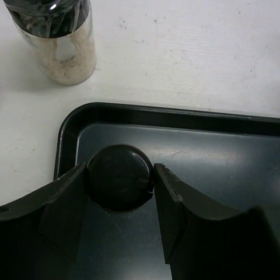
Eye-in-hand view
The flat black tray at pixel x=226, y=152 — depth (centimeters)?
26.5 cm
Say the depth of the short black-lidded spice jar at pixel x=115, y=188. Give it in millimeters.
136 mm
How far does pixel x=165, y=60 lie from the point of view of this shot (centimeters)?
27.7 cm
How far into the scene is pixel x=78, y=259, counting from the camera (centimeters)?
22.1 cm
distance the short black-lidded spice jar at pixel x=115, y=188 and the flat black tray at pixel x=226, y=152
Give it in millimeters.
172 mm
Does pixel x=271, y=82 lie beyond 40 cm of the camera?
No
